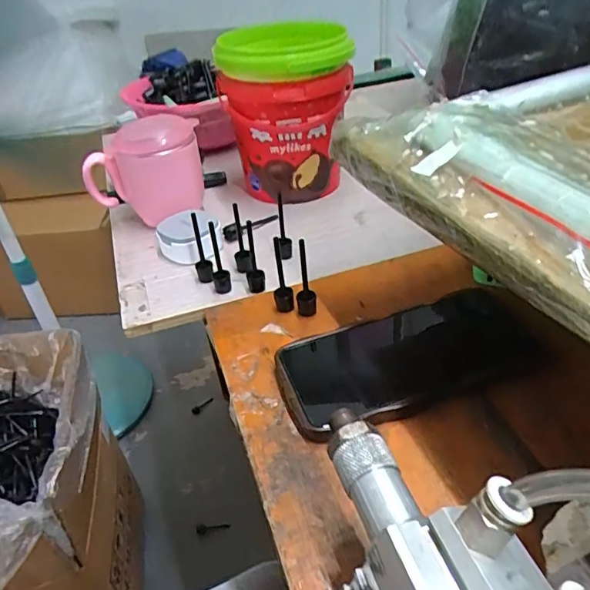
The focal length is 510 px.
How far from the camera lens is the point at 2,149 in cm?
127.3

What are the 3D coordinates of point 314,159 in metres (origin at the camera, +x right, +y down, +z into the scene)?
(0.020, -0.137, 0.517)

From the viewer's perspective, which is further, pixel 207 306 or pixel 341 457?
pixel 207 306

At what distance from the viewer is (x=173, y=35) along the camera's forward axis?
135.9cm

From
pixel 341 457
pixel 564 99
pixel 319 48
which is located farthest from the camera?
pixel 319 48

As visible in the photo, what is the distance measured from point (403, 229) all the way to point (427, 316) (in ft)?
0.289

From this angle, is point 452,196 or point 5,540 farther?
point 5,540

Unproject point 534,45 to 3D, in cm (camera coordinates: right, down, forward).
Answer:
(17.8, -18.4, 37.9)

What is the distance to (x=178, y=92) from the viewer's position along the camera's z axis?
0.636m

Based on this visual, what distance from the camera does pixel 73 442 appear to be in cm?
64.6

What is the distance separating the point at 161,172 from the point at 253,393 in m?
0.267

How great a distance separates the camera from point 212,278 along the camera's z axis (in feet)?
1.419

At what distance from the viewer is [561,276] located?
18.5cm

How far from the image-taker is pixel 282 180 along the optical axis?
20.56 inches

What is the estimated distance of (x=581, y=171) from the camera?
0.234 metres

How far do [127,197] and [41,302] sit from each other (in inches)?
28.10

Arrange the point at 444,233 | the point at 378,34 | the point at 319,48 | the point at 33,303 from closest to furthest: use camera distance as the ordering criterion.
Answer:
the point at 444,233, the point at 319,48, the point at 33,303, the point at 378,34

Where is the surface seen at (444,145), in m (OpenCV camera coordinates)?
(0.078, -0.078, 0.266)

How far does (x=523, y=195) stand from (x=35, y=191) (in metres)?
1.539

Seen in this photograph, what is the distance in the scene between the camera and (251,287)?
16.60 inches

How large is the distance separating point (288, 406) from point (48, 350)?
0.636 metres

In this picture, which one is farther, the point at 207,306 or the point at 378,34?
the point at 378,34

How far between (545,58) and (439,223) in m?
0.231
